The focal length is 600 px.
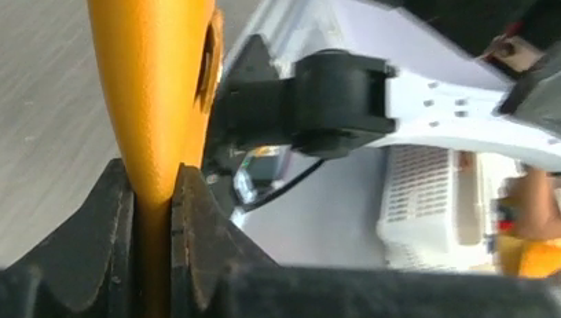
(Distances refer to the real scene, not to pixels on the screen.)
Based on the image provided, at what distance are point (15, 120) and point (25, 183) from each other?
0.042 meters

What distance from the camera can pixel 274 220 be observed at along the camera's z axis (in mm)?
664

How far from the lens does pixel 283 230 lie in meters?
0.685

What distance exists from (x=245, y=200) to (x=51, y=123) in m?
0.259

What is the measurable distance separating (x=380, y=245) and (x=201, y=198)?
87.3 centimetres

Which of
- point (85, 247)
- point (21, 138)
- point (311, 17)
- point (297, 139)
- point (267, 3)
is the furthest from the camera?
point (311, 17)

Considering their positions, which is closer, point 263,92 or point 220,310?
point 220,310

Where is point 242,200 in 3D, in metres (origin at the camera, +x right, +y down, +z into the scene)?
(-0.040, 0.040, 0.604)

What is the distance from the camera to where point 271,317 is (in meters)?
0.036

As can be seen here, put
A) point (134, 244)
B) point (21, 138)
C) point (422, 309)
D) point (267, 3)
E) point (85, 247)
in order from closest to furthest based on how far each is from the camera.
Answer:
point (422, 309)
point (85, 247)
point (134, 244)
point (21, 138)
point (267, 3)

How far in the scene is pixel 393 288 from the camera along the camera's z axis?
0.036 m

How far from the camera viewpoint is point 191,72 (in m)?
0.113

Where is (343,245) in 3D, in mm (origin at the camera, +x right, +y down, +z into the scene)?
(77, 112, 833)

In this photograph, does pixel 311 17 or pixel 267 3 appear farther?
pixel 311 17

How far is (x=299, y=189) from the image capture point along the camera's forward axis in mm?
721

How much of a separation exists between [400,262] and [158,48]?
873 millimetres

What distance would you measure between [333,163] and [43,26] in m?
0.496

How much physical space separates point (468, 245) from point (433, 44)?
0.892 feet

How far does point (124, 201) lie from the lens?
109mm

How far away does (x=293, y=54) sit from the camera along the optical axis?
725 mm

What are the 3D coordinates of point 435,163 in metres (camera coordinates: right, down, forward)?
(0.207, 0.003, 0.886)

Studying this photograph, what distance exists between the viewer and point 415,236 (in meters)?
0.868

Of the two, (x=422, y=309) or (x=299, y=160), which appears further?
(x=299, y=160)
